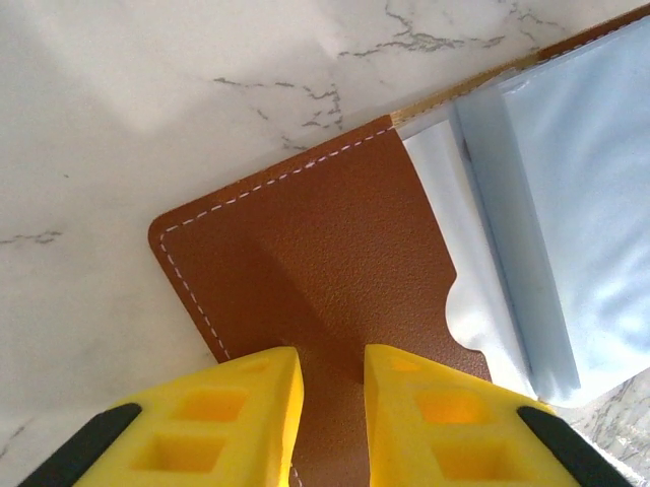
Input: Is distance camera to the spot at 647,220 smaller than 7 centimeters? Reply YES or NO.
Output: NO
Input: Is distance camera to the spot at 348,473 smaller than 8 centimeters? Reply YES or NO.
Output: NO
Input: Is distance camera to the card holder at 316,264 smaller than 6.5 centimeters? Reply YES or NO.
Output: NO
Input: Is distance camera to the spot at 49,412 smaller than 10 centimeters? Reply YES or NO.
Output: YES
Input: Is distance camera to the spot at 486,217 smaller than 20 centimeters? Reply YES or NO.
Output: YES
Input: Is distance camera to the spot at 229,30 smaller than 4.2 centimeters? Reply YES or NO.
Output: NO
